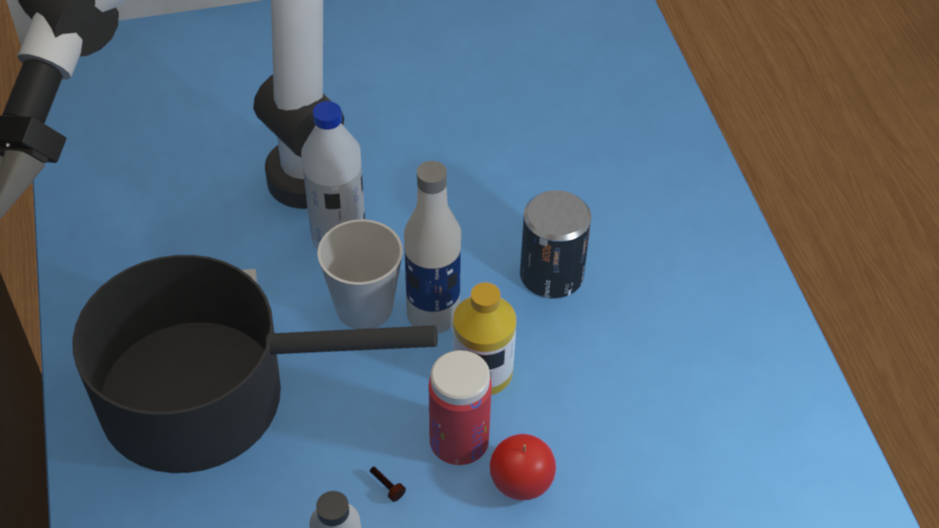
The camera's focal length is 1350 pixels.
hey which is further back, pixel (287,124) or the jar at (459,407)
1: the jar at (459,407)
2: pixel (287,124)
2

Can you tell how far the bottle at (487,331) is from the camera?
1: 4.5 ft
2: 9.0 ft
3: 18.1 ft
1

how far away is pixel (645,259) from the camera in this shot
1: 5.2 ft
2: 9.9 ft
1

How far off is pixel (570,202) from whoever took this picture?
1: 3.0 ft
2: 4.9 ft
2

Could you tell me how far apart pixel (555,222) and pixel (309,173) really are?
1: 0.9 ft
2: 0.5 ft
1

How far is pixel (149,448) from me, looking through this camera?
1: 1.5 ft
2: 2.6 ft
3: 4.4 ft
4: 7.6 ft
3

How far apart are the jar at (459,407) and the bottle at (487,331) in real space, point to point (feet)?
0.3 ft

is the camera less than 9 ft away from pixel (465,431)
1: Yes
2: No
1

